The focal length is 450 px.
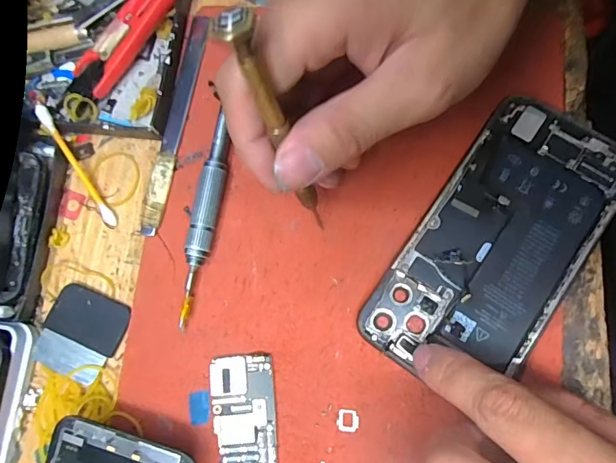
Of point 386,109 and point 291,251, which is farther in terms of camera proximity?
point 291,251

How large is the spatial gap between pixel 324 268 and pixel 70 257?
0.136 meters

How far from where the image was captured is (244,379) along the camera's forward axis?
0.208m

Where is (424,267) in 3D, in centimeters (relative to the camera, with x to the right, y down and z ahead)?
(5.6, 1.7, 21.3)

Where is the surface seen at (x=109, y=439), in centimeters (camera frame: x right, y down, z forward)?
(-8.4, 8.8, 18.9)

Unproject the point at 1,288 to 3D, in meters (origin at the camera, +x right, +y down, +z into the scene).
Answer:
(-0.149, 0.028, 0.218)

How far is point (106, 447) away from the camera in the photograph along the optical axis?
0.189 meters

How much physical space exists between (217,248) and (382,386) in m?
0.104

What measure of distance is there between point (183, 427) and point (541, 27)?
0.274 m

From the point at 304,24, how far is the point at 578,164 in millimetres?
150

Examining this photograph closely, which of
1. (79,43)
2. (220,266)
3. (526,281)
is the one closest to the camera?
(526,281)

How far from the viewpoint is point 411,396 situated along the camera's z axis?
0.204 m

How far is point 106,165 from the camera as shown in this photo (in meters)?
0.247

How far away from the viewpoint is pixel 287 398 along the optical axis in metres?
0.208

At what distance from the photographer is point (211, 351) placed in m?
0.216

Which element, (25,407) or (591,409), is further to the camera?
(25,407)

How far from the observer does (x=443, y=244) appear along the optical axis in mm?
215

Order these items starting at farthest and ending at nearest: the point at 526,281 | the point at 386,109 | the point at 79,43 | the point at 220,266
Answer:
the point at 79,43 > the point at 220,266 > the point at 526,281 > the point at 386,109

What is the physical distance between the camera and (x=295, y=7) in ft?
0.470

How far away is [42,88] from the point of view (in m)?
0.252

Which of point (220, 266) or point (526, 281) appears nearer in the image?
point (526, 281)

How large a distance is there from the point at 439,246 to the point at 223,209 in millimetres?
109

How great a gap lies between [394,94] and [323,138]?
29 millimetres
